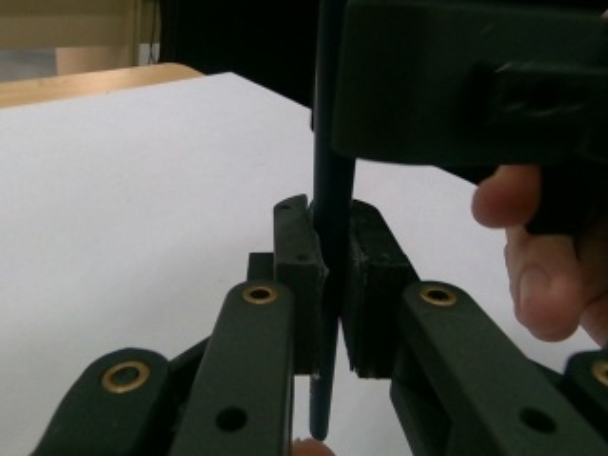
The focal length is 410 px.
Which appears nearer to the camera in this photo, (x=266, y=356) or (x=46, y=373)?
(x=266, y=356)

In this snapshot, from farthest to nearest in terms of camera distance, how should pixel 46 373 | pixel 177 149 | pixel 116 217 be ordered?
1. pixel 177 149
2. pixel 116 217
3. pixel 46 373

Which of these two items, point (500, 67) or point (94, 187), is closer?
point (500, 67)

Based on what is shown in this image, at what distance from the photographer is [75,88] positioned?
0.45 m

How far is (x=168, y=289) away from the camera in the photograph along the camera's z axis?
9.03 inches

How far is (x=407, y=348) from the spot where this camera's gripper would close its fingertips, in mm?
43

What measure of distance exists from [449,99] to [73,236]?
243 mm

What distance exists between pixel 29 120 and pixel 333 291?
1.158ft

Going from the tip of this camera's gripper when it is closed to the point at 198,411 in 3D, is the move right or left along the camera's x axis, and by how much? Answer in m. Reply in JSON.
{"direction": "left", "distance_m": 0.017}

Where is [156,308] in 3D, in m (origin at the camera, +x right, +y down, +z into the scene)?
(-0.079, 0.043, 0.217)

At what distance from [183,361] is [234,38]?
128.6 centimetres

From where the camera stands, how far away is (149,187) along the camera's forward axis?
303 mm

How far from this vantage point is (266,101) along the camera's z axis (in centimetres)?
49.6

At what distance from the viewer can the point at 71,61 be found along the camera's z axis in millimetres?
1954

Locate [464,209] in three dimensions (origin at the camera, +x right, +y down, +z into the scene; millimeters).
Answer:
(150, -17, 396)

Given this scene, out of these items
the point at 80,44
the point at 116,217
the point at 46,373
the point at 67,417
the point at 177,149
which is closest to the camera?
the point at 67,417

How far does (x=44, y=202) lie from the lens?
25.9cm

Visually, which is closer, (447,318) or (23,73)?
(447,318)

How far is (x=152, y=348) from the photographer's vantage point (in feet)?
0.65

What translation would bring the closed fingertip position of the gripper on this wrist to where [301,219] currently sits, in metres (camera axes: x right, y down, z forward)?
(-0.004, -0.004, -0.018)

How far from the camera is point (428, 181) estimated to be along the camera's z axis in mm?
427

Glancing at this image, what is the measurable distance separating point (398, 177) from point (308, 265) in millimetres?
355

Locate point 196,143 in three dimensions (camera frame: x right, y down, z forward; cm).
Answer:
(-9.9, -7.8, 37.4)

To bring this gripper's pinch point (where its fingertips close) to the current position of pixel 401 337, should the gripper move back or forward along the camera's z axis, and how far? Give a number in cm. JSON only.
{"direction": "back", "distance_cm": 3.3}

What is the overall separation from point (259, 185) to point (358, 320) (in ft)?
0.88

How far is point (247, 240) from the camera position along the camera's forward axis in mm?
283

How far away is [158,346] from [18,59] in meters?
2.56
